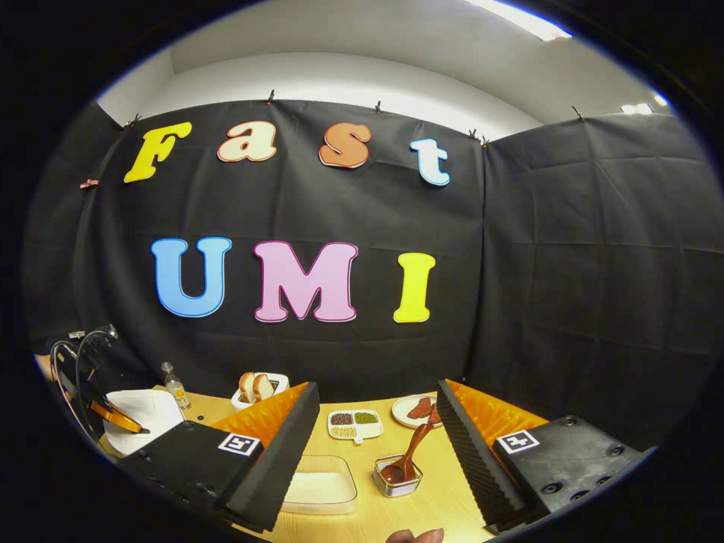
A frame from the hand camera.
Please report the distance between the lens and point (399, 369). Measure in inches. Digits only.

35.1

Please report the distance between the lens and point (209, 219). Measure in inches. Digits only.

28.3

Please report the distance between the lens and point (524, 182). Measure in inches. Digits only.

32.2

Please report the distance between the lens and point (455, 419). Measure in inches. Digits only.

3.6

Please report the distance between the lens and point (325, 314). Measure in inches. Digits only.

32.6

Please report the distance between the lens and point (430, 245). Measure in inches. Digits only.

36.5

